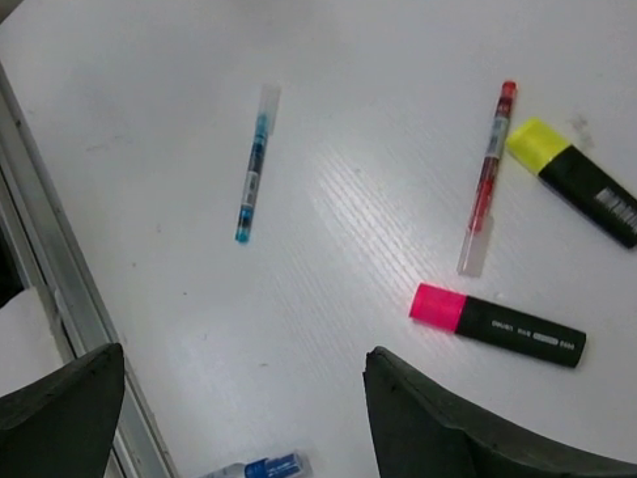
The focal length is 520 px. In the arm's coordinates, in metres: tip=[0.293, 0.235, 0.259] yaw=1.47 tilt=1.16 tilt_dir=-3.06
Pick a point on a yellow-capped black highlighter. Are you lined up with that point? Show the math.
Yellow-capped black highlighter: pixel (543, 151)
Where the gripper would land if lowered straight down: (385, 397)
Error right in the image ~ 0.116 m
Error up in the image ~ 0.155 m
Image right, in the arm's axes = (cos(yaw), sin(yaw)) = (cos(1.47), sin(1.47)) = (0.101, 0.995)
Image up, in the arm's axes = (-sin(yaw), cos(yaw)) = (-0.995, 0.101)
Move = error right * image right + error up * image up = 0.116 * (0.101, 0.995) + 0.155 * (-0.995, 0.101) = (-0.143, 0.131) m
Target = tip + move = (0.293, 0.235) + (-0.143, 0.131) = (0.150, 0.366) m
Distance to move = sqrt((-0.143)**2 + 0.131**2) = 0.194 m
Lined up (within 0.02 m)? 0.194 >= 0.02, so no
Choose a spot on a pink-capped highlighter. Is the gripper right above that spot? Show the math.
Pink-capped highlighter: pixel (464, 314)
Where the gripper would land if lowered straight down: (385, 397)
Error right in the image ~ 0.057 m
Error up in the image ~ 0.051 m
Image right, in the arm's axes = (cos(yaw), sin(yaw)) = (cos(1.47), sin(1.47)) = (0.101, 0.995)
Image up, in the arm's axes = (-sin(yaw), cos(yaw)) = (-0.995, 0.101)
Move = error right * image right + error up * image up = 0.057 * (0.101, 0.995) + 0.051 * (-0.995, 0.101) = (-0.045, 0.062) m
Target = tip + move = (0.293, 0.235) + (-0.045, 0.062) = (0.248, 0.297) m
Distance to move = sqrt((-0.045)**2 + 0.062**2) = 0.077 m
Lined up (within 0.02 m)? 0.077 >= 0.02, so no
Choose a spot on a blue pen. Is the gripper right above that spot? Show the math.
Blue pen: pixel (270, 97)
Where the gripper would land if lowered straight down: (385, 397)
Error right in the image ~ -0.083 m
Error up in the image ~ 0.258 m
Image right, in the arm's axes = (cos(yaw), sin(yaw)) = (cos(1.47), sin(1.47)) = (0.101, 0.995)
Image up, in the arm's axes = (-sin(yaw), cos(yaw)) = (-0.995, 0.101)
Move = error right * image right + error up * image up = -0.083 * (0.101, 0.995) + 0.258 * (-0.995, 0.101) = (-0.265, -0.057) m
Target = tip + move = (0.293, 0.235) + (-0.265, -0.057) = (0.028, 0.178) m
Distance to move = sqrt((-0.265)**2 + (-0.057)**2) = 0.271 m
Lined up (within 0.02 m)? 0.271 >= 0.02, so no
